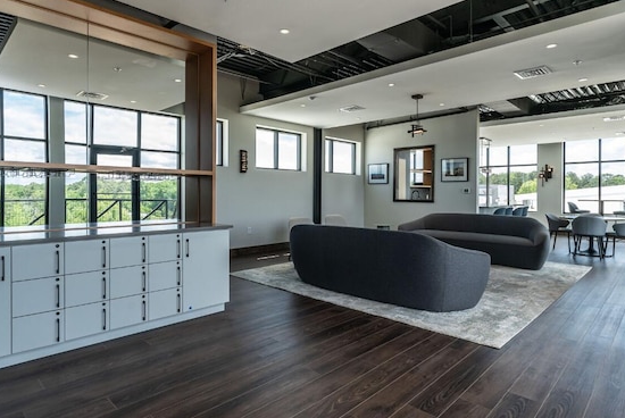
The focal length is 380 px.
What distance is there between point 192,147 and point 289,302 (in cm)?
214

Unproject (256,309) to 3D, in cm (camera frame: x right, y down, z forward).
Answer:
(-62, 110, 420)

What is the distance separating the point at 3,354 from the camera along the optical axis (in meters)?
2.73

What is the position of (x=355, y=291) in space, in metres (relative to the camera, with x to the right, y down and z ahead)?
(0.51, 0.99, 4.68)

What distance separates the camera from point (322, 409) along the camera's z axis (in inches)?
89.7

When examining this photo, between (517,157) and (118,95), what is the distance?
13.6 metres

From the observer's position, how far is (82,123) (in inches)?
149

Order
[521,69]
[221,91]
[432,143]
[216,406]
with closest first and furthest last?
[216,406] < [521,69] < [221,91] < [432,143]

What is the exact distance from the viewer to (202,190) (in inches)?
173

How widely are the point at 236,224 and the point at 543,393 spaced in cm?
620

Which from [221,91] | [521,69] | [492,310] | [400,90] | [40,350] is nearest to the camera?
[40,350]

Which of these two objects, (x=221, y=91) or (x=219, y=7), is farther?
(x=221, y=91)

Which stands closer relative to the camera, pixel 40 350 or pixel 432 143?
pixel 40 350

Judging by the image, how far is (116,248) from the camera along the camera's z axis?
3.35m

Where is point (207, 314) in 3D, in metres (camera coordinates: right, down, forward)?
(-1.10, 1.10, 4.01)

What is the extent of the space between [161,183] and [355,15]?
2.76 metres

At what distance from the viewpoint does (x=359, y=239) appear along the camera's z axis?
4.46 meters

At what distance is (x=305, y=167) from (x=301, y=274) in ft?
14.6

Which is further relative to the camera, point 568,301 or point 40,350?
point 568,301

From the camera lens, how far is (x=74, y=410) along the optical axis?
2.23 metres

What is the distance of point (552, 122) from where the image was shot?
29.7ft

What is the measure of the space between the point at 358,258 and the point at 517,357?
74.8 inches

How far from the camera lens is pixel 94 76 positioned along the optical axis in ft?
12.7
